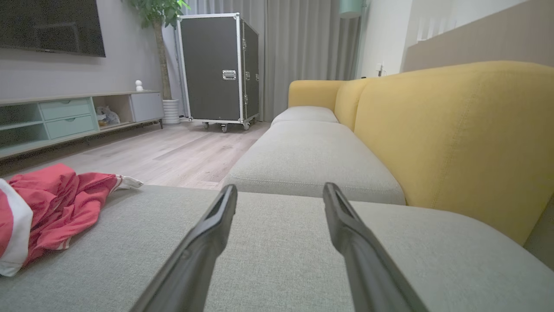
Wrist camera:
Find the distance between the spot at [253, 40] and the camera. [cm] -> 275cm
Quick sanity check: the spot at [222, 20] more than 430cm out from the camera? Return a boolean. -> false
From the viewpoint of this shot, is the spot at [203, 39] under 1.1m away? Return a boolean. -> false
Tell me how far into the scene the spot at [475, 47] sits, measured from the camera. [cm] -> 82cm
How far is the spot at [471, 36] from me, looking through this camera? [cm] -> 84cm
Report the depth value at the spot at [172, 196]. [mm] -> 439mm
